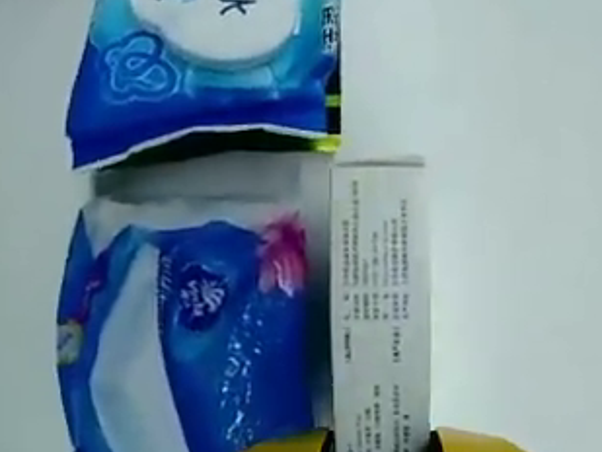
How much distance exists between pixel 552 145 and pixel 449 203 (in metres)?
0.07

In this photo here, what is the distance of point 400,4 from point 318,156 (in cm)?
9.5

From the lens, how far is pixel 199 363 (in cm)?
11.1

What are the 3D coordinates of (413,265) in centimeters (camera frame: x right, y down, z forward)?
(3.1, 1.1, 10.9)

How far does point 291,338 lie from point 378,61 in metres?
0.13

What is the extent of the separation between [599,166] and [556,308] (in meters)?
0.08

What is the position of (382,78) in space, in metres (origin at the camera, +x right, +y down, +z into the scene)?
(0.036, -0.070, 0.182)

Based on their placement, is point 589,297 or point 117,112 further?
point 589,297

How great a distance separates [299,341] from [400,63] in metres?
0.14

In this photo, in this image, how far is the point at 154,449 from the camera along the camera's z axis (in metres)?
0.10

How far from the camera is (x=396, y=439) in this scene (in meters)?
0.10

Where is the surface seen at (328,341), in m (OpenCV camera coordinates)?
(0.011, 0.048, 0.167)

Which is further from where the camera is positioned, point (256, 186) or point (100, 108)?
point (256, 186)

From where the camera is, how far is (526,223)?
0.559 ft

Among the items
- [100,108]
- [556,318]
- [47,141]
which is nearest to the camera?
[100,108]

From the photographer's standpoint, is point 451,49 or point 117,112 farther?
point 451,49

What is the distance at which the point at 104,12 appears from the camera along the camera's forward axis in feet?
0.47

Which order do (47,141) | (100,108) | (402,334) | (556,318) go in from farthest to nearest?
(47,141)
(556,318)
(100,108)
(402,334)

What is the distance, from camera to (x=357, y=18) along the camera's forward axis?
0.19 m

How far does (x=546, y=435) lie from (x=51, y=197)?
275 millimetres

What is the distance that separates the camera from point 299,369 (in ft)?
0.42

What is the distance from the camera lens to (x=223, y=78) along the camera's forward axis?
141 millimetres

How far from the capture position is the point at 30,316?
17.6 cm
